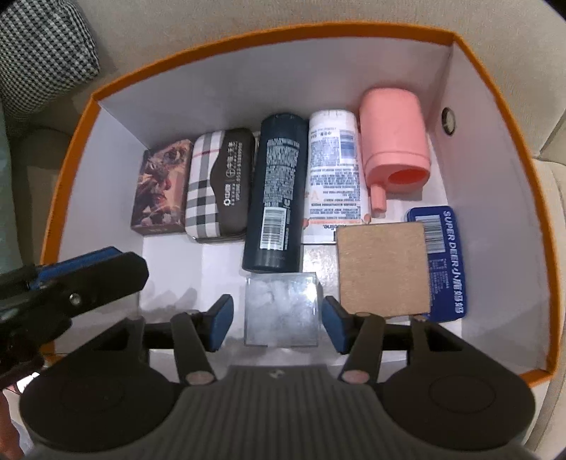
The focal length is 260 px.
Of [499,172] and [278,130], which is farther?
[278,130]

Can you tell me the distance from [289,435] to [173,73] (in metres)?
0.228

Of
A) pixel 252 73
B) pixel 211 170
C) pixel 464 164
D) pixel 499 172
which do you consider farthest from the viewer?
pixel 211 170

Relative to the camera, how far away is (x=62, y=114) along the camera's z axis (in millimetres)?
273

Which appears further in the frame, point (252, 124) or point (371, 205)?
point (252, 124)

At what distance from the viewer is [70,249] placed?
160 mm

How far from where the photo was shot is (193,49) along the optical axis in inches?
5.94

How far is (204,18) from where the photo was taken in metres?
0.171

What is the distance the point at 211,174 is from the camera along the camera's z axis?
0.701 ft

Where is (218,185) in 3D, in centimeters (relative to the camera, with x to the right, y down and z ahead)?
(-4.6, -4.5, 21.0)

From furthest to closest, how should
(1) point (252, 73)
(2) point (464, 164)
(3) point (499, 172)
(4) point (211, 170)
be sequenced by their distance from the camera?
(4) point (211, 170) → (1) point (252, 73) → (2) point (464, 164) → (3) point (499, 172)

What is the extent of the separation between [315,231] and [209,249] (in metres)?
0.087

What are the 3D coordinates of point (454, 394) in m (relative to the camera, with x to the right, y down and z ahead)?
(0.043, 0.037, 0.045)

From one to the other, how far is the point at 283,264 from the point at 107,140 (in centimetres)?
19.4

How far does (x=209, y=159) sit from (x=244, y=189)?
0.047 meters

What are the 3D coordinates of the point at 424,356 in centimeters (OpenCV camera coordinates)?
(4.2, 3.3, 6.2)

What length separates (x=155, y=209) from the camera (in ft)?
0.717

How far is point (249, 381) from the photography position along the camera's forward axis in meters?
0.056

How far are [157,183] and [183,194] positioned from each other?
32mm

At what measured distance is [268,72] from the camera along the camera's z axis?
6.84 inches

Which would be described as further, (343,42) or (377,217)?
(377,217)

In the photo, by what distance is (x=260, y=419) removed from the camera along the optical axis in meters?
0.043

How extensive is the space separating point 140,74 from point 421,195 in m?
0.245
